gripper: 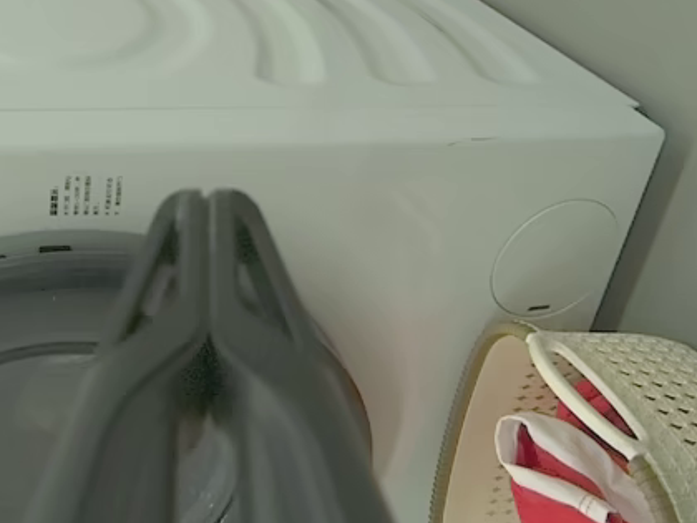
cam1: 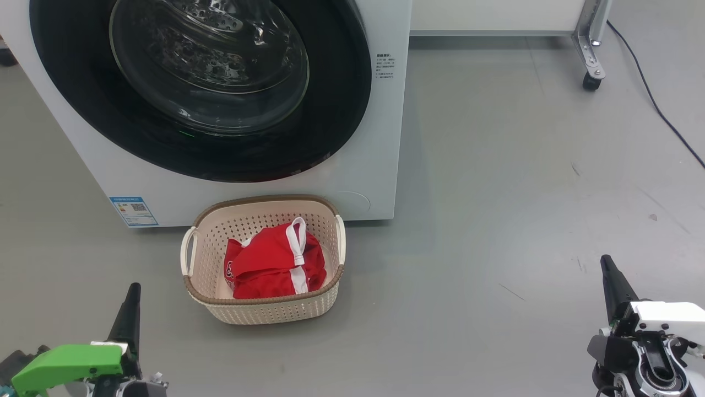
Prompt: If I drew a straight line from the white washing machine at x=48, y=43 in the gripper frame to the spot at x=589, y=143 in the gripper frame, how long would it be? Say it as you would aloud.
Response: Forty centimetres.

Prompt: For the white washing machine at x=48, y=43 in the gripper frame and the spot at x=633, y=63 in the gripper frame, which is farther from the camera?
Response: The spot at x=633, y=63 in the gripper frame.

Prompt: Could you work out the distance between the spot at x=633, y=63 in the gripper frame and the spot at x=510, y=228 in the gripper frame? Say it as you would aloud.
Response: Twenty-two centimetres.

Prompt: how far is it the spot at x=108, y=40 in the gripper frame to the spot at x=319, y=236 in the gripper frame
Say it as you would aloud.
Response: Twenty-four centimetres.

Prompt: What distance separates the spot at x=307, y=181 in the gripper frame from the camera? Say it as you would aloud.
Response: Fifty-four centimetres.

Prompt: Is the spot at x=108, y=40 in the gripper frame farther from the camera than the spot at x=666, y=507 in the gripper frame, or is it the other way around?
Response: The spot at x=108, y=40 in the gripper frame.

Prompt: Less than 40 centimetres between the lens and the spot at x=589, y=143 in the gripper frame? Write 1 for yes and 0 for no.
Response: 0

